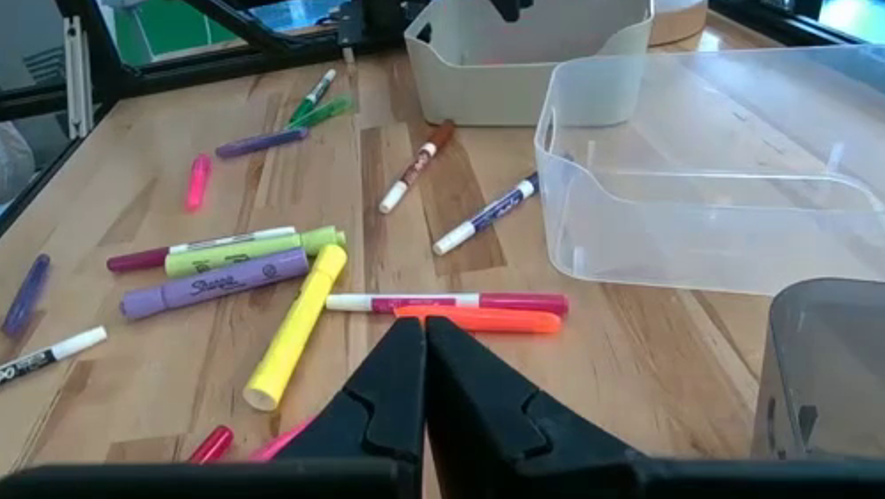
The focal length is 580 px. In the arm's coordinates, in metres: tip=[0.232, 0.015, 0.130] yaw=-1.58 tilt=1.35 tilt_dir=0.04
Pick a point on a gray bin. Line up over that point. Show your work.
Gray bin: at (850, 384)
Where the gripper would land: below the image
Gap right in the image ≈ 0.127 m
Gap up in the image ≈ 0.045 m
Image right, in the arm's axes = (cos(yaw), sin(yaw)) = (cos(-1.58), sin(-1.58)) = (-0.009, -1.000)
Image up, in the arm's axes = (-sin(yaw), cos(yaw)) = (1.000, -0.009)
Move = gap right × image right + gap up × image up = 0.127 × (-0.009, -1.000) + 0.045 × (1.000, -0.009) = (0.044, -0.127) m
Target = tip + move = (0.232, 0.015) + (0.044, -0.127) = (0.276, -0.112) m
Distance to move = √(0.044² + (-0.127)²) = 0.134 m
Already lined up (within 0.02 m)? 0.134 ≥ 0.02, so no
